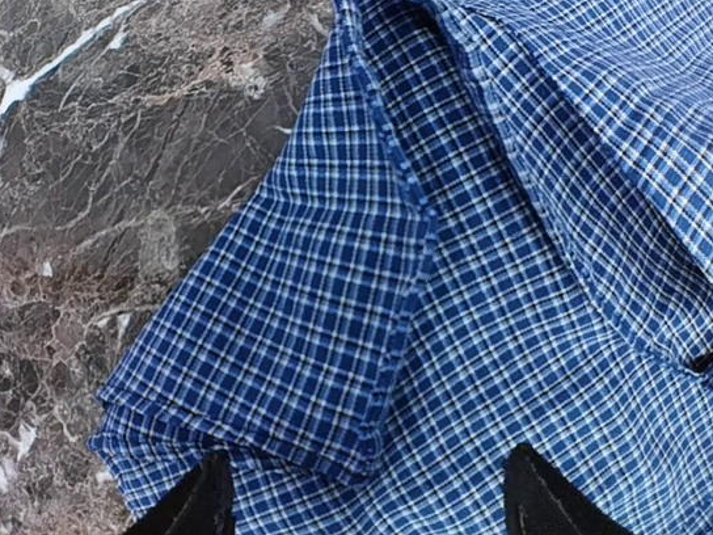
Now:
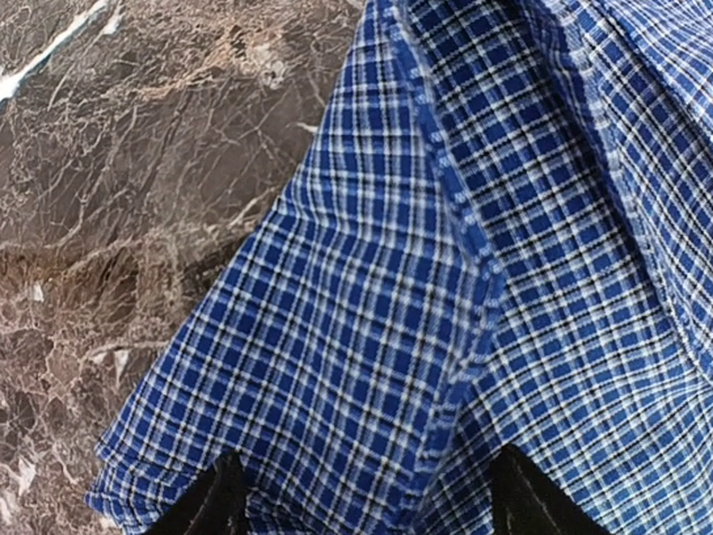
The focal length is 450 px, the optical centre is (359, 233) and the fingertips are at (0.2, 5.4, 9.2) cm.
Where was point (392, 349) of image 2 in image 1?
[355, 284]
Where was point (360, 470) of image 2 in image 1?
[330, 388]
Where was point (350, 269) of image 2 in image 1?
[320, 231]
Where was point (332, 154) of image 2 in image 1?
[305, 146]
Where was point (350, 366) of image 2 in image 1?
[320, 303]
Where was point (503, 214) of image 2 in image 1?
[434, 192]
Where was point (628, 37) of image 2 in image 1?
[532, 55]
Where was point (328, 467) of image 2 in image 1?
[297, 391]
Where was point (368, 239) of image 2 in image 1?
[334, 208]
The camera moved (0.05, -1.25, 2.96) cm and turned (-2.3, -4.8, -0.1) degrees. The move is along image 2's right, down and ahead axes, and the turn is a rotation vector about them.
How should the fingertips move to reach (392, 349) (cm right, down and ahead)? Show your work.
In image 1: (355, 284)
Lens distortion: small
Without the rotation = (355, 284) rotated by (2.3, 4.8, 0.1) degrees = (393, 266)
Shift in y = 266 − 349 = -83 px
Pixels from centre = 266 − 233 = 33 px
Depth = (focal length × move down − pixels from centre × move ahead) / shift = (450 × (-1.25) − 33 × 2.96) / (-83) = (-562.5 − 97.68) / (-83) = -660.18 / (-83) = 8.0 cm
Right of the camera = (x − centre x) × depth / focal length = (392 − 359) × 8.0 / 450 = 0.6 cm
Down from the camera = (y − centre y) × depth / focal length = (349 − 233) × 8.0 / 450 = 2.1 cm
From the fingertips = (right, down, depth) − fingertips = (0.6, 2.1, 8.0) − (0.2, 5.4, 9.2) = (0.4, -3.3, -1.2) cm
Would closing now pinch that exact spot? no
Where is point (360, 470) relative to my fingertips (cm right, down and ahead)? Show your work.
In image 1: (330, 388)
Lens distortion: too large to triangulate
Estimated depth ≈ 7.8 cm
Right of the camera ≈ 0.0 cm
Down from the camera ≈ 4.5 cm
From the fingertips = (right, down, depth) − fingertips = (0.0, 4.5, 7.8) − (0.2, 5.4, 9.2) = (-0.2, -0.9, -1.4) cm
Would closing now pinch that exact spot? maybe
